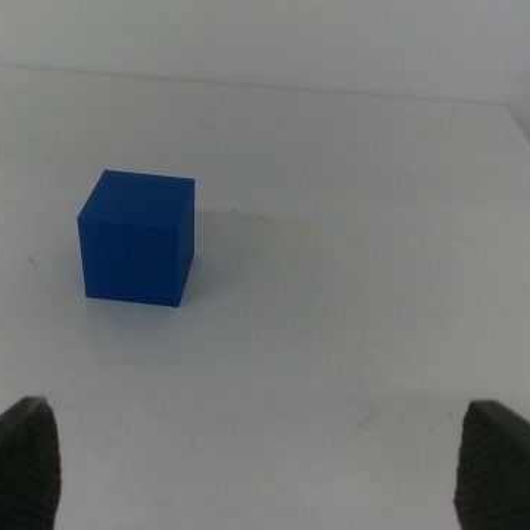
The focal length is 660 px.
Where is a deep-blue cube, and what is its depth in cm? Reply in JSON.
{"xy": [137, 212], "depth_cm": 34.5}
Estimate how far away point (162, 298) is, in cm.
36.5
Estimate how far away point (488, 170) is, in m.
0.527
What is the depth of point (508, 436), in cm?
10.0
